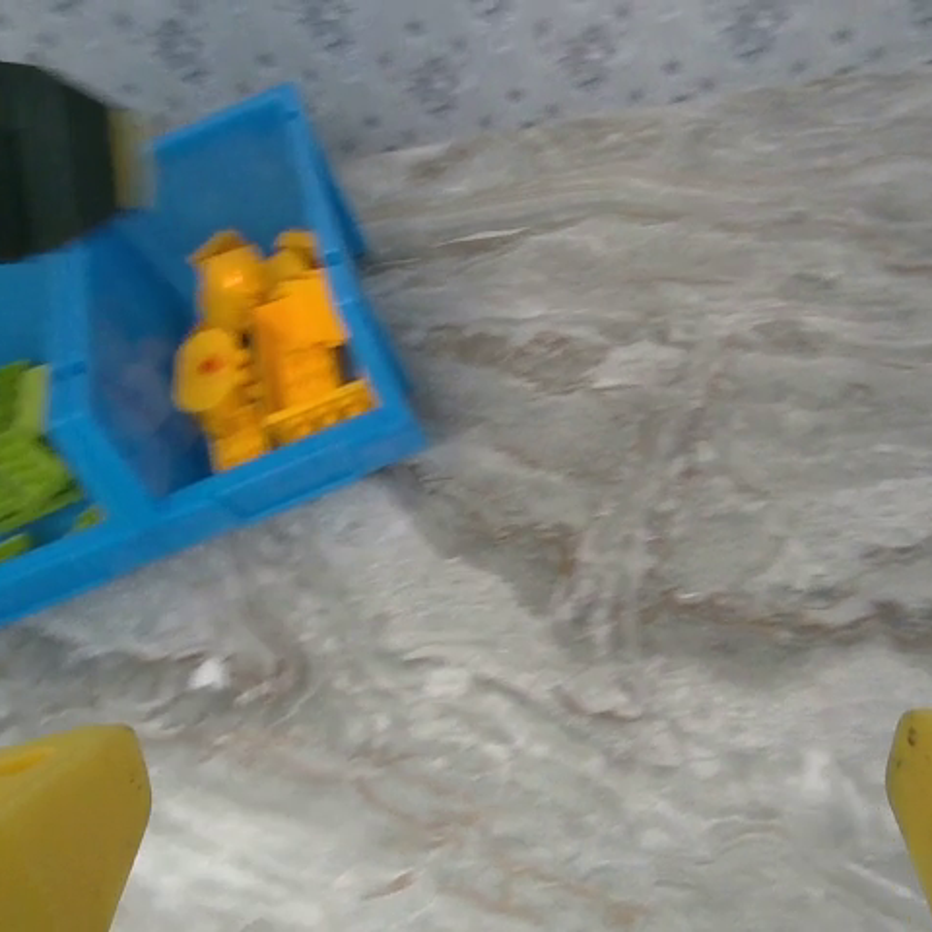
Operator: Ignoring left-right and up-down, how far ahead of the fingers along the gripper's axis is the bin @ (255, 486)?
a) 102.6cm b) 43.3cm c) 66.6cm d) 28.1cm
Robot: d) 28.1cm
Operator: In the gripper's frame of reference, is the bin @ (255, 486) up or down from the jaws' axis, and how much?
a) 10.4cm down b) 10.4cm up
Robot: a) 10.4cm down
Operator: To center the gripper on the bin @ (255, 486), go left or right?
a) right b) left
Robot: b) left
